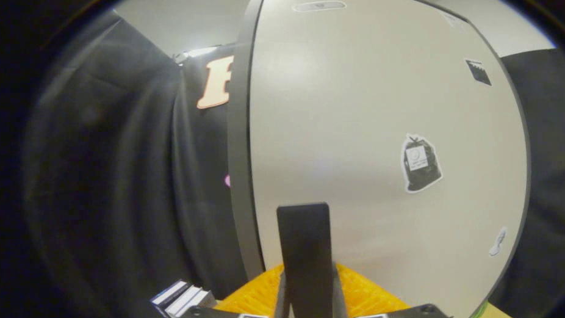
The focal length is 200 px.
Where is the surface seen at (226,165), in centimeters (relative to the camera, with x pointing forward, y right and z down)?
(75.9, -22.1, 2.5)

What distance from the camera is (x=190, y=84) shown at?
850 millimetres

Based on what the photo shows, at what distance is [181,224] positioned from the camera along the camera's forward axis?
781 mm

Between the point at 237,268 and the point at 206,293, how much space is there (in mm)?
456

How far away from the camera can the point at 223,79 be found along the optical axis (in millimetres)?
805

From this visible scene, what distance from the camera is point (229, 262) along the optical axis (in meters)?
0.720

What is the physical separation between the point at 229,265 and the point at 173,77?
41.91 inches

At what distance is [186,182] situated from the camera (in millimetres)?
793

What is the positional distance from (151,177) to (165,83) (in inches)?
20.20

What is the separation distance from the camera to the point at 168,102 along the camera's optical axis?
83.5cm

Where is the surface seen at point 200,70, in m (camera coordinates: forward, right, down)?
(0.853, -0.428, -0.514)

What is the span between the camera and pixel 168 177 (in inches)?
31.94

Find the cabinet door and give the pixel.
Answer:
(374, 139)

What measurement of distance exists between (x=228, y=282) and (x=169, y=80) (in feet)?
3.731

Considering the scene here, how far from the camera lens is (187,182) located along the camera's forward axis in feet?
2.605
